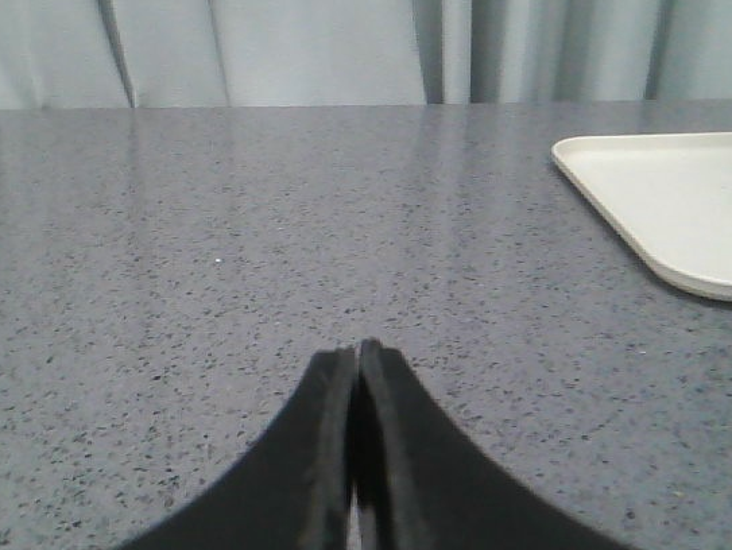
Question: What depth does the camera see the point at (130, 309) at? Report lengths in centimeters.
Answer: 30.7 centimeters.

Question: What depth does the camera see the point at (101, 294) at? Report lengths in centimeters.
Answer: 31.9 centimeters.

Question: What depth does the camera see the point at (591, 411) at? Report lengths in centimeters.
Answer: 24.6 centimeters.

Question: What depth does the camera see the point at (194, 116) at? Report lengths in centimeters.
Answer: 59.5 centimeters.

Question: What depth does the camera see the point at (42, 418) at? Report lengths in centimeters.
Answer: 24.3 centimeters.

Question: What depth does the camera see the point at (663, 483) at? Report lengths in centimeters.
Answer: 21.7 centimeters.

